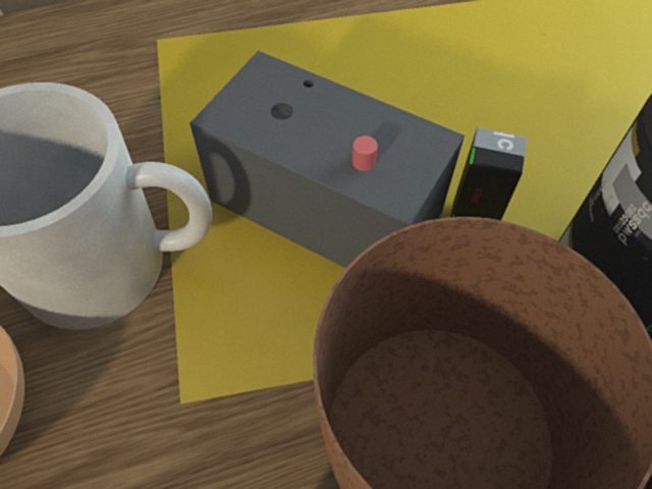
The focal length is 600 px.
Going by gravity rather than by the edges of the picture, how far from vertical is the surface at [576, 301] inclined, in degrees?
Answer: 2
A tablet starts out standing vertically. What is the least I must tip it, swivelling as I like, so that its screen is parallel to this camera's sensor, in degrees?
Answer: 58
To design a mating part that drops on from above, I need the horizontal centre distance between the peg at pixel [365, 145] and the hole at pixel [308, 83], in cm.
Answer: 5.4
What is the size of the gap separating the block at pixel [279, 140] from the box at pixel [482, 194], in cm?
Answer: 0.5
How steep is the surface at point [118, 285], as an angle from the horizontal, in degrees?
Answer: 88
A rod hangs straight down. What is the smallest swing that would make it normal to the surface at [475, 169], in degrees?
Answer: 89
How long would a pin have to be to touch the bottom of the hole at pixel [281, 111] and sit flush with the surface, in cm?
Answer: 0.3
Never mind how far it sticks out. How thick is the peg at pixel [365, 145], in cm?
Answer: 1.0
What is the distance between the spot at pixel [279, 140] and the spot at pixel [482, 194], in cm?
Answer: 9.7
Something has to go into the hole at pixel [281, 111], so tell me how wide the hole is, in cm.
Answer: 1.1
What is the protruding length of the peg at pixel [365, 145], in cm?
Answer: 1.1
